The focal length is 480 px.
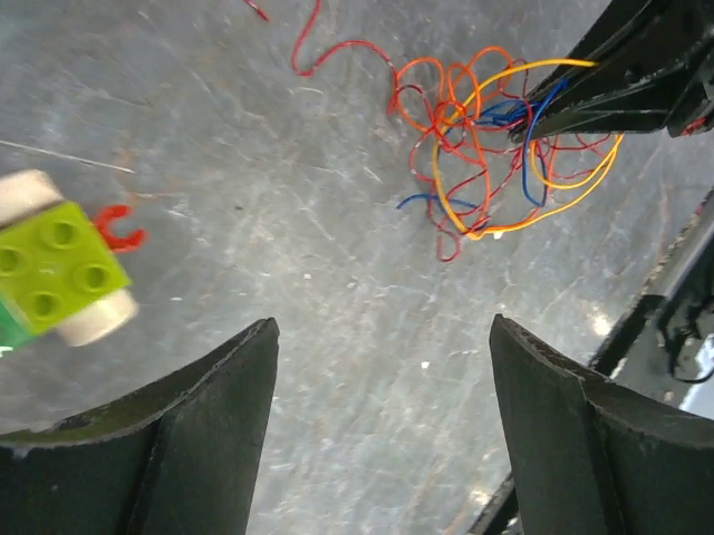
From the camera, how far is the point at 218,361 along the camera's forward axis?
10.9 centimetres

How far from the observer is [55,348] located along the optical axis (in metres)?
0.199

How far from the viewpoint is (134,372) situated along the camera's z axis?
0.214 metres

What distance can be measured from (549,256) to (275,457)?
22.9cm

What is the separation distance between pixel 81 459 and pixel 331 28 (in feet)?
0.771

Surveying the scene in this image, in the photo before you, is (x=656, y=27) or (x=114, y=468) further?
(x=656, y=27)

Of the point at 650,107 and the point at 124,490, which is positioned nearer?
the point at 124,490

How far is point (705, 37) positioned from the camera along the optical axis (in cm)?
16.6

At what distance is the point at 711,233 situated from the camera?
0.450 metres

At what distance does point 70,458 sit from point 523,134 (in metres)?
0.262

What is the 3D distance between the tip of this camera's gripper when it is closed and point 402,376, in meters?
0.145

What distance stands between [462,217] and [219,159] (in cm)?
14.9

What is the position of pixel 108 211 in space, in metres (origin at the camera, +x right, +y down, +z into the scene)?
(-0.091, -0.021, 0.183)

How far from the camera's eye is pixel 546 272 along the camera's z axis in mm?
341

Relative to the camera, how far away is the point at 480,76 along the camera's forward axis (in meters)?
0.293

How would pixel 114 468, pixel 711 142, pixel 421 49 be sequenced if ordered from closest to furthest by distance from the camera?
pixel 114 468, pixel 421 49, pixel 711 142

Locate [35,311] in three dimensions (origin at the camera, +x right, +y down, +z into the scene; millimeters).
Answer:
(-98, 14, 153)

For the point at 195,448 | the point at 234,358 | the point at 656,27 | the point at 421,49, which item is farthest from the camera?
the point at 421,49

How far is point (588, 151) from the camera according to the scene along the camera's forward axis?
352 mm

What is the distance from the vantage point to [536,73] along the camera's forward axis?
1.035 ft

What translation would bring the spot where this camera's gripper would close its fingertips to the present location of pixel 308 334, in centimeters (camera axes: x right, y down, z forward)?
(-3.3, 1.5, 10.4)

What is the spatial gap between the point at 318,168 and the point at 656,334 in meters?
0.358

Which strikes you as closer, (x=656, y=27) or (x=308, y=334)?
(x=656, y=27)

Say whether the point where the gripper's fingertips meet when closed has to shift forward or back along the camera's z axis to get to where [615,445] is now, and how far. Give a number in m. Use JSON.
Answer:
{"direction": "back", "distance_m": 0.082}

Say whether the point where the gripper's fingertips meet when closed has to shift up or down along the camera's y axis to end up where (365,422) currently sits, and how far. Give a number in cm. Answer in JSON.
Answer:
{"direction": "down", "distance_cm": 7.0}

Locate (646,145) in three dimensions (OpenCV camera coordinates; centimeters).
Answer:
(24.6, -10.4, 38.9)

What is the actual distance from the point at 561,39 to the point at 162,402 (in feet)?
1.145
